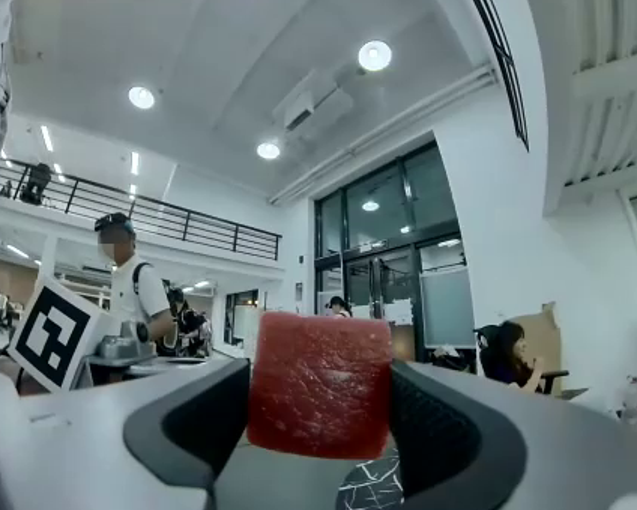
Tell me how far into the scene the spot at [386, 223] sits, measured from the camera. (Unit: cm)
461.8cm
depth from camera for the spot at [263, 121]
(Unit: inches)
200.2in
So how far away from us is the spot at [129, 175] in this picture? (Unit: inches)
236.9in
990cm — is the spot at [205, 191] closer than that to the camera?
Yes
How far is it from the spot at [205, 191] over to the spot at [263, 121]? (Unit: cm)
233.6cm
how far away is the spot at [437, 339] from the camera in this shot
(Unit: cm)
335.6cm
